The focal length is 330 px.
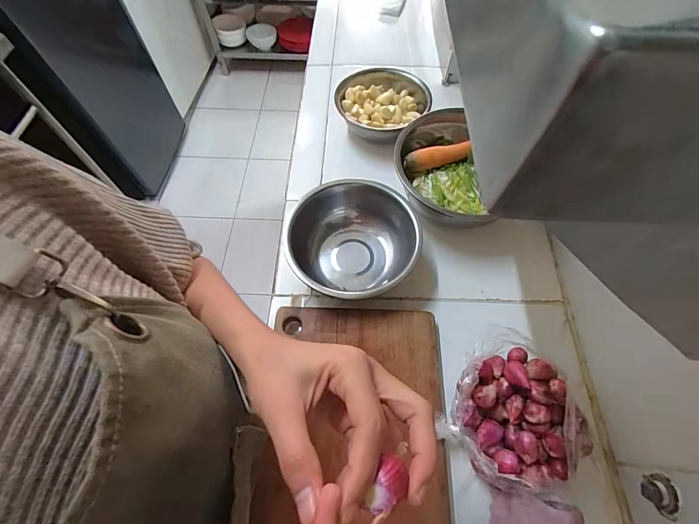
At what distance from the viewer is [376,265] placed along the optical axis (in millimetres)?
532

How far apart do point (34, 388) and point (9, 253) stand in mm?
69

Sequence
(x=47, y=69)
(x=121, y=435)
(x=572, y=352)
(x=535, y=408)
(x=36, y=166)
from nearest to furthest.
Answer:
(x=121, y=435) < (x=36, y=166) < (x=535, y=408) < (x=572, y=352) < (x=47, y=69)

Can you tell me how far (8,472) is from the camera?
150mm

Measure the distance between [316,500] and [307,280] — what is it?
30.5cm

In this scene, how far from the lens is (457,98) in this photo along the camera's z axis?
0.760 meters

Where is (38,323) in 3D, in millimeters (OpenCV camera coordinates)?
(-164, 32, 178)

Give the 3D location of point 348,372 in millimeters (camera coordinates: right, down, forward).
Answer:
(0, 63, 189)

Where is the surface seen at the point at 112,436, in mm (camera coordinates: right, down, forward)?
(-103, 76, 147)

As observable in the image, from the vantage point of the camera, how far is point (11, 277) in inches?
6.73

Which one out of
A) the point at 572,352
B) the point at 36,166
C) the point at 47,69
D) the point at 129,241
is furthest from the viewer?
the point at 47,69

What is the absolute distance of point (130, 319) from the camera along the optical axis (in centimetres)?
20.1

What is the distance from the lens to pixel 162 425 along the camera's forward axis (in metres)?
0.176

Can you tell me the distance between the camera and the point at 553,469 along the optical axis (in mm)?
368

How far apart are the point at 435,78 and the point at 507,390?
0.691m

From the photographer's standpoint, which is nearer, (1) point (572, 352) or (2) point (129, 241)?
(2) point (129, 241)

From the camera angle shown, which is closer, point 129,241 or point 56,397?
point 56,397

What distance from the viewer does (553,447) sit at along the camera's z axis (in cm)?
36.2

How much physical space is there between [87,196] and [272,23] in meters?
2.413

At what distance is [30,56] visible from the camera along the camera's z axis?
1050 mm

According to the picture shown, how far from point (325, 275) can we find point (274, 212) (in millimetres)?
1536

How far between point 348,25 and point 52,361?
1146 millimetres

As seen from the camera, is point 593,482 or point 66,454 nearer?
point 66,454
